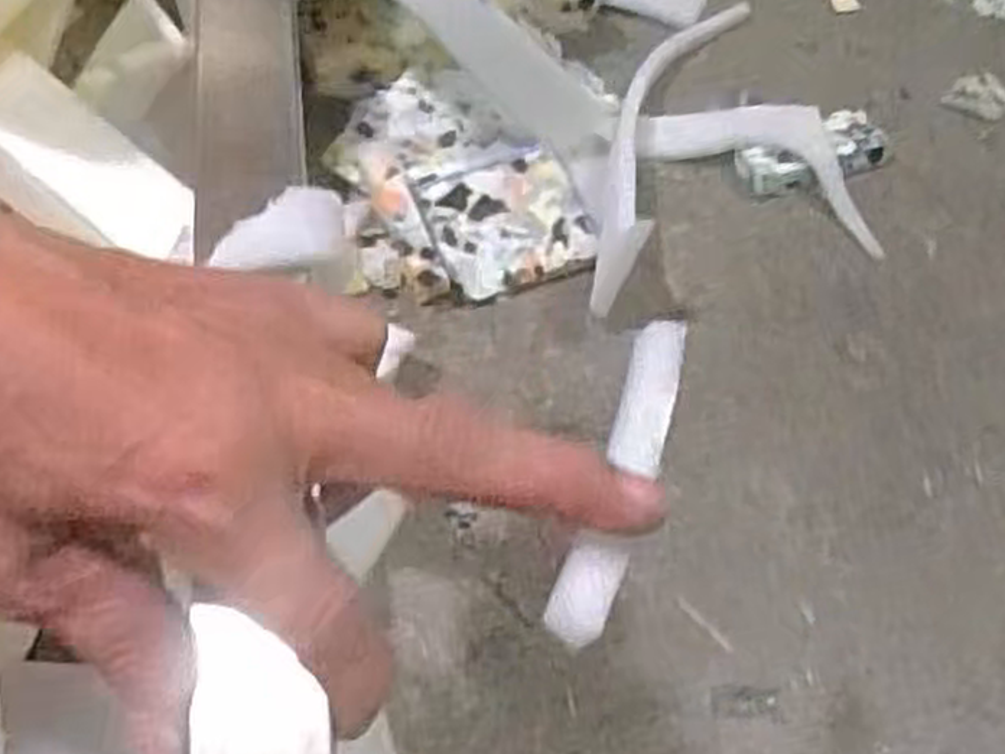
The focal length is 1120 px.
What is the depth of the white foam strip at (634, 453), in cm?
27.2
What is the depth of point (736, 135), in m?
0.737
